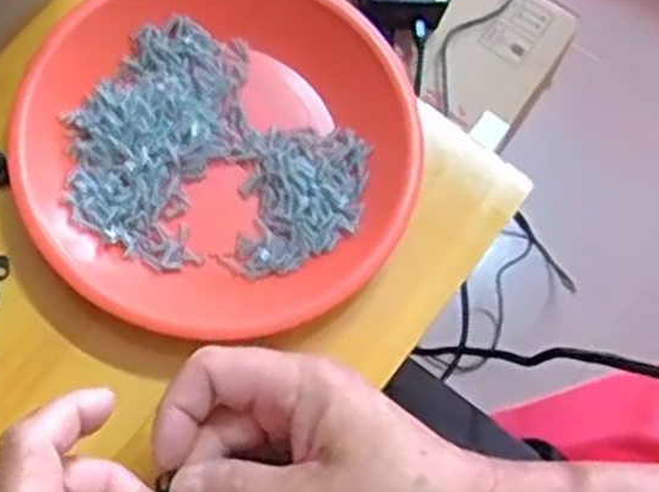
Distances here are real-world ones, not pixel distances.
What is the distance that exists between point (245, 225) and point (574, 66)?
745mm

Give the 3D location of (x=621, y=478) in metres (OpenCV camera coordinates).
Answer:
(0.111, 0.089, 0.359)

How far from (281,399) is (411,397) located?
0.217 m

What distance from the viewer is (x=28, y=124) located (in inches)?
16.28

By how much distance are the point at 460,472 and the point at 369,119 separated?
0.182 meters

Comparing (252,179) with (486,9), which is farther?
(486,9)

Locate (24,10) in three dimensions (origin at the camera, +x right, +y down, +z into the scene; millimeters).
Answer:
(-157, -122, 436)

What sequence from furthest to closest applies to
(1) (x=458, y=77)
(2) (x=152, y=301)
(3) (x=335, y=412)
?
(1) (x=458, y=77) > (2) (x=152, y=301) > (3) (x=335, y=412)

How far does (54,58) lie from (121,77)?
35 millimetres

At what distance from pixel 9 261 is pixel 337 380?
6.91 inches

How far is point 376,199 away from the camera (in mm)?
428

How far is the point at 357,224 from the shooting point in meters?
0.428

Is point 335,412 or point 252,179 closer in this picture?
point 335,412

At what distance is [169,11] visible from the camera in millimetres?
449

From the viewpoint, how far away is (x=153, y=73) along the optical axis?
0.445 meters

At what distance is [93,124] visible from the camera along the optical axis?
429 millimetres

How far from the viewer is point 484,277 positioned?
93.5 centimetres

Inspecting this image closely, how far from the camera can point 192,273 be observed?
422 millimetres

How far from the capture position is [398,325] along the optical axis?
0.726 metres

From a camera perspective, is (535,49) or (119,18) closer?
(119,18)

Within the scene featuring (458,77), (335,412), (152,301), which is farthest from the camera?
(458,77)

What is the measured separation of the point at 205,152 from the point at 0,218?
0.106 m

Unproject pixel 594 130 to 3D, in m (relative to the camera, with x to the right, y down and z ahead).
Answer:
(0.314, -0.139, 1.090)
